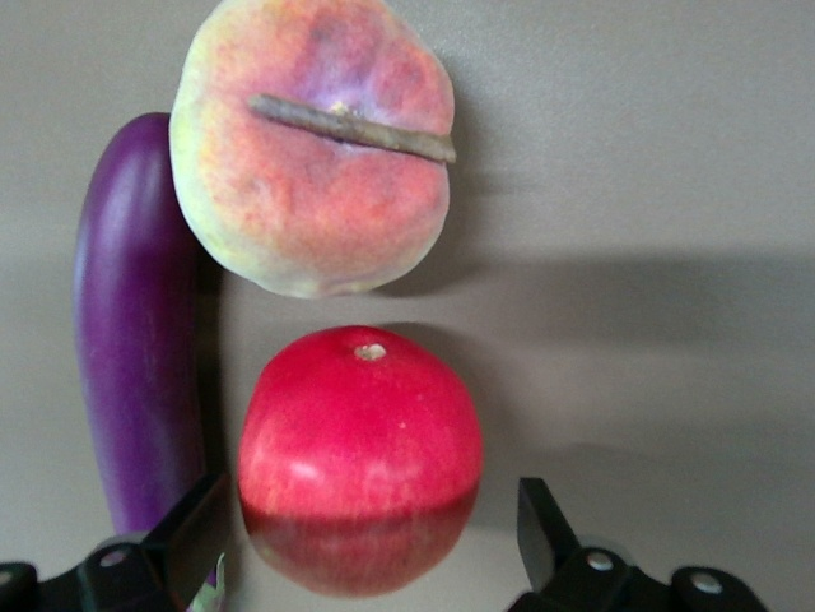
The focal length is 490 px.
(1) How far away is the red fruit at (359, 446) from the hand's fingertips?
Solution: 0.052 metres.
